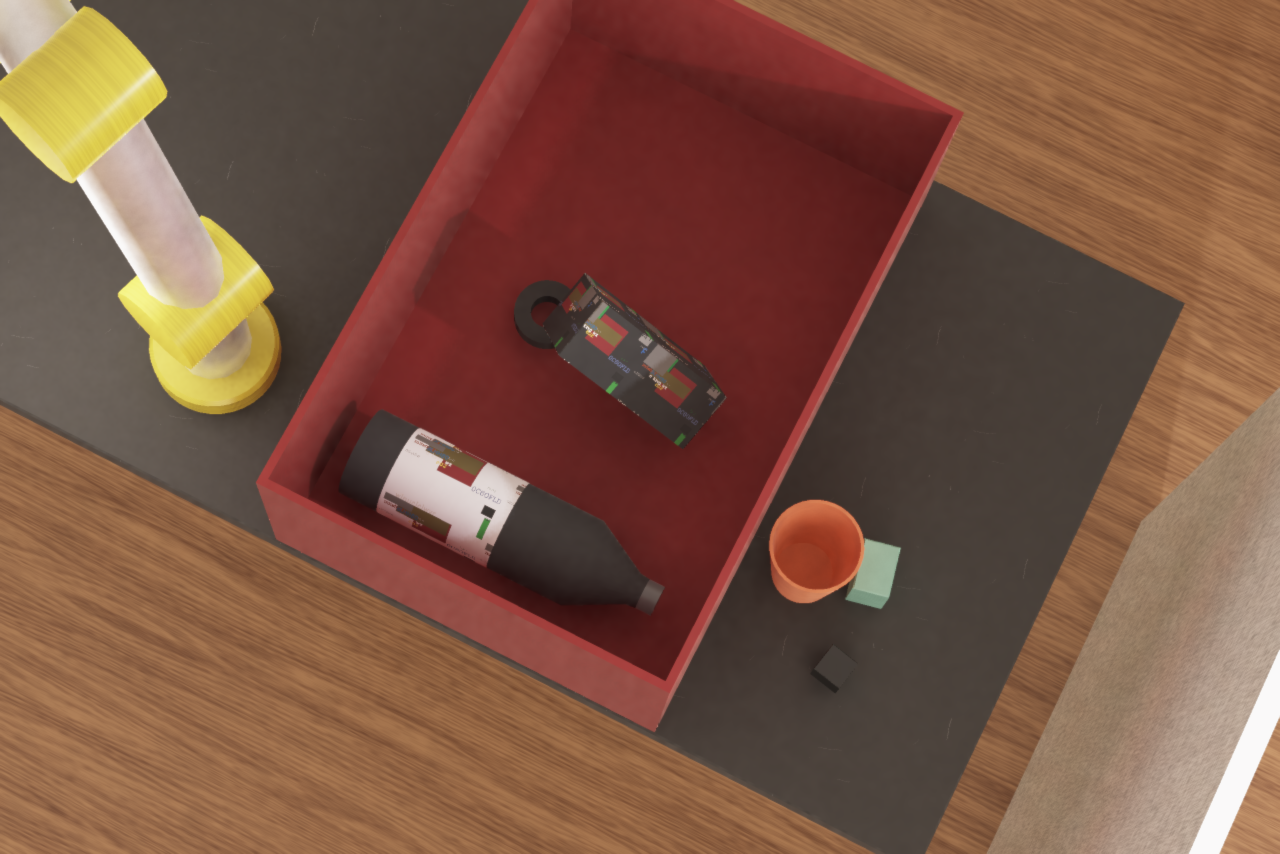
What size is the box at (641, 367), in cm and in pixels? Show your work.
True span: about 17.6 cm
Endpoints: (559, 304), (708, 419)
Span in pixels = sqrt((708 - 559)^2 + (419 - 304)^2) = 188 px
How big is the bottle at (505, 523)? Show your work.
True span: about 31.3 cm
Endpoints: (354, 447), (658, 601)
Span in pixels = sqrt((658 - 354)^2 + (601 - 447)^2) = 341 px
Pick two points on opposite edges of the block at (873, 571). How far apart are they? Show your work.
True span: about 6.0 cm
Endpoints: (865, 604), (881, 543)
Span in pixels = sqrt((881 - 865)^2 + (604 - 543)^2) = 63 px
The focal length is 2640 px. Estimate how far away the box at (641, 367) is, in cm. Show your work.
Distance from the camera = focal length * true span / span in pixels = 2640 * 17.6 / 188 = 247.1 cm
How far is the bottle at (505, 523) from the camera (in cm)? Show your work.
Distance from the camera = focal length * true span / span in pixels = 2640 * 31.3 / 341 = 242.3 cm
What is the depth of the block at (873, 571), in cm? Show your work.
Distance from the camera = focal length * true span / span in pixels = 2640 * 6.0 / 63 = 251.4 cm
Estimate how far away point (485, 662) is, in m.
3.19
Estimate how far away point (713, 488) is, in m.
2.52
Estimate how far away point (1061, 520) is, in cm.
253.6
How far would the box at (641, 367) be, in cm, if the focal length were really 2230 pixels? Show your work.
Distance from the camera = focal length * true span / span in pixels = 2230 * 17.6 / 188 = 208.8 cm
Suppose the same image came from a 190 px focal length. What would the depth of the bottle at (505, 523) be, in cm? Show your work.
Distance from the camera = focal length * true span / span in pixels = 190 * 31.3 / 341 = 17.4 cm
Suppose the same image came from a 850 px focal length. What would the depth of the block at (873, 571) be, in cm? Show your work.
Distance from the camera = focal length * true span / span in pixels = 850 * 6.0 / 63 = 81.0 cm
